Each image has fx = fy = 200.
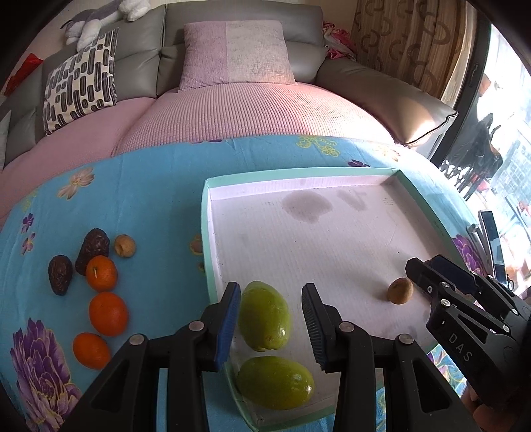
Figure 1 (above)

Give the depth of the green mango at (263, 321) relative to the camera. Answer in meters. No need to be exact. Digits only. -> 0.11
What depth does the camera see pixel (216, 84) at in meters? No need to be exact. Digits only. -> 0.53
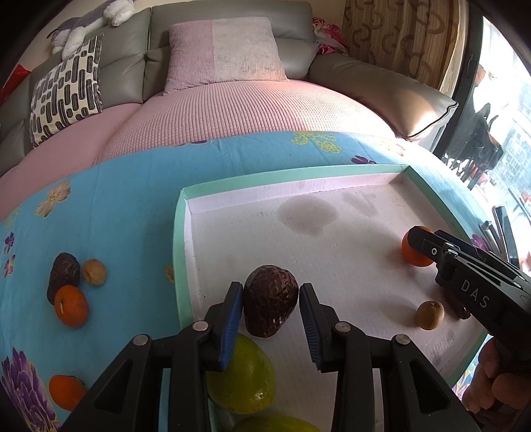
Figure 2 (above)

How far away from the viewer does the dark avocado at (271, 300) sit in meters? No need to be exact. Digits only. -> 0.10
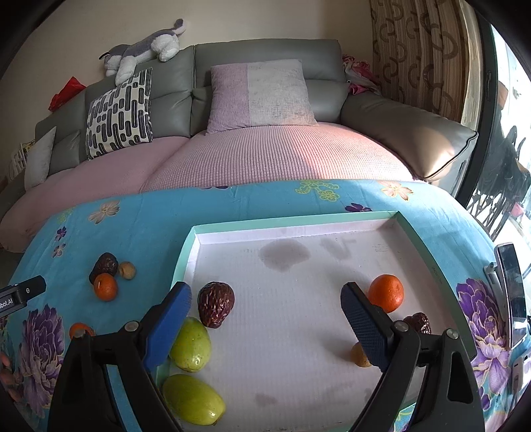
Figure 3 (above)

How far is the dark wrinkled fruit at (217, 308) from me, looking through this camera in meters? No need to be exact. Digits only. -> 0.17
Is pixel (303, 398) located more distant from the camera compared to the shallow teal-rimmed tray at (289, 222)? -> No
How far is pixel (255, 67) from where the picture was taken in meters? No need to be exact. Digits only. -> 0.64
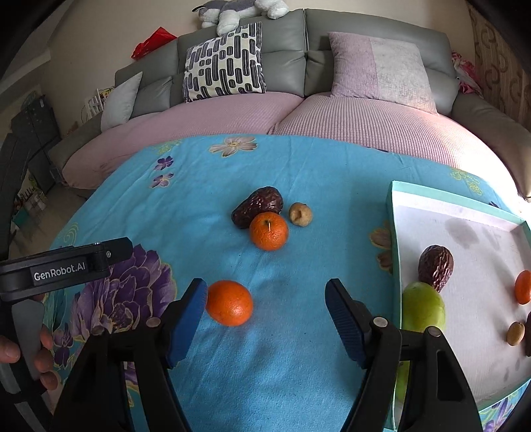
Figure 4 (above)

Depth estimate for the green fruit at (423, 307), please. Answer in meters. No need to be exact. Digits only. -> 0.10
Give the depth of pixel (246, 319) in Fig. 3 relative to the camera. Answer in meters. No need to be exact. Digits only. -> 0.18
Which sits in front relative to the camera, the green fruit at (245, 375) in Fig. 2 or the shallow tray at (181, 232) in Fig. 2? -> green fruit
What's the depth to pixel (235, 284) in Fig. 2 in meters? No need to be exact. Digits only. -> 0.11
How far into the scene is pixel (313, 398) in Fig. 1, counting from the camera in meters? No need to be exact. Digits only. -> 0.12
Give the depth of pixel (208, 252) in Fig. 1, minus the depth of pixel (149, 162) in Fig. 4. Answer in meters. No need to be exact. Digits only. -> -0.20
